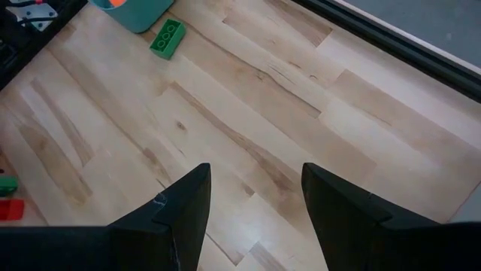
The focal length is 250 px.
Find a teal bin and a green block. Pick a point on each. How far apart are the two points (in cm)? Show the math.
Teal bin: pixel (137, 13), depth ≈ 40.8 cm
Green block: pixel (166, 42), depth ≈ 41.5 cm
Gap in the image plane ≈ 6.6 cm
Depth gap = 41.5 - 40.8 = 0.7 cm
Distance = √(gap in the image plane² + depth gap²) = √(6.6² + 0.7²) = 6.6 cm
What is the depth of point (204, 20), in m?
0.432
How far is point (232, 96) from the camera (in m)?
0.380
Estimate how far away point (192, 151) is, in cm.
37.0
